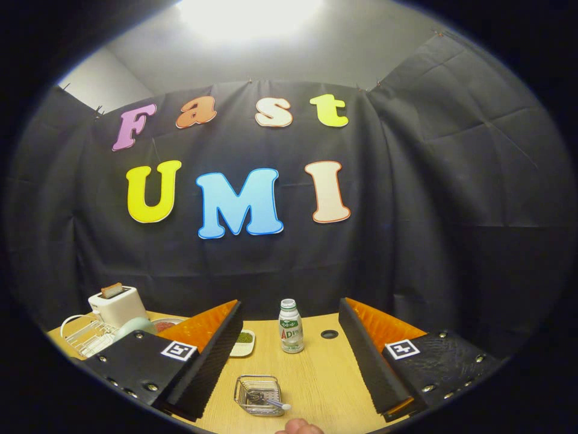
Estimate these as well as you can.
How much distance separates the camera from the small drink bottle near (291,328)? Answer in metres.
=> about 0.405 m
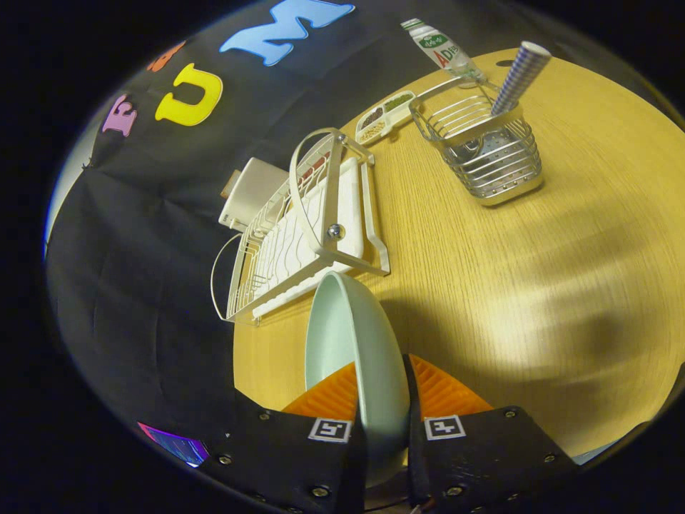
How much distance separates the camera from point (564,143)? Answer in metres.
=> about 0.121 m
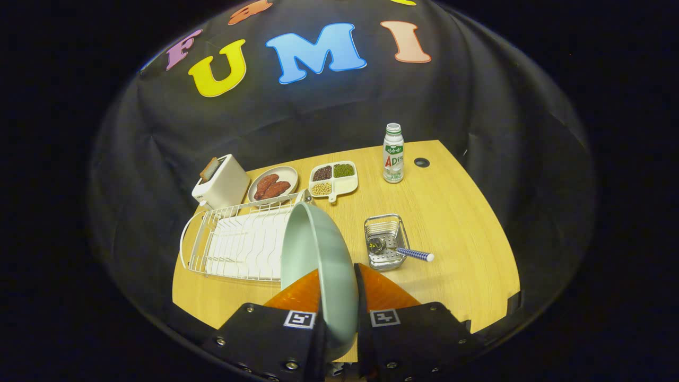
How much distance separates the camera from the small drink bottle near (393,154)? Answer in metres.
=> about 0.428 m
